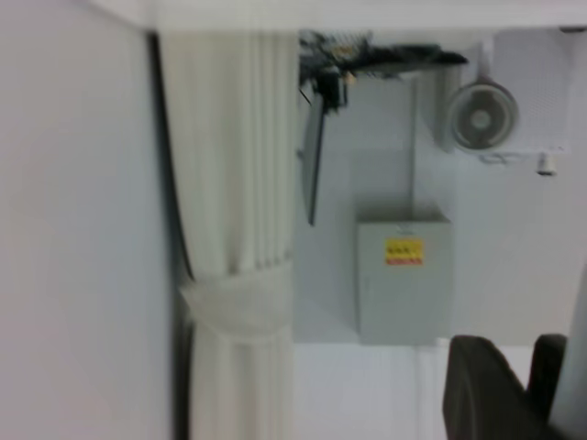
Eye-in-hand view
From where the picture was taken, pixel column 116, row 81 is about 0.570 m away.
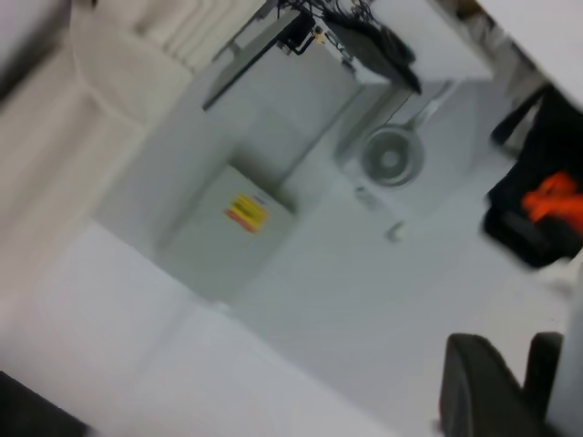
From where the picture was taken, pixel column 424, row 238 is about 3.065 m away.
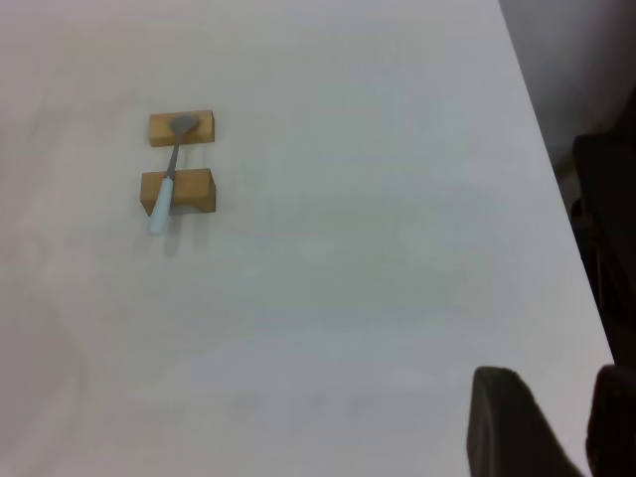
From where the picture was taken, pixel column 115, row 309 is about 0.505 m away.
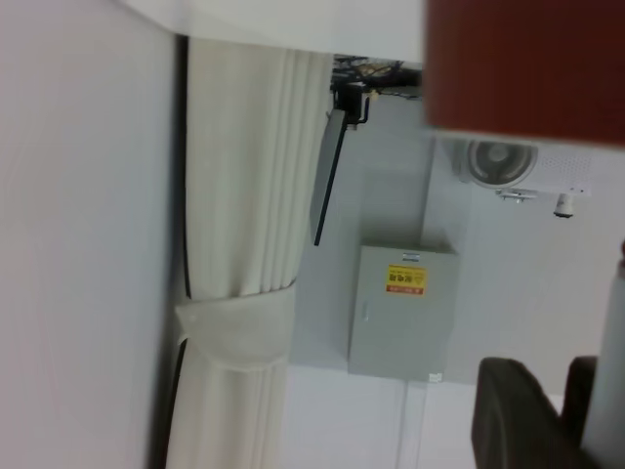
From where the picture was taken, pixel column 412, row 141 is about 2.913 m away.
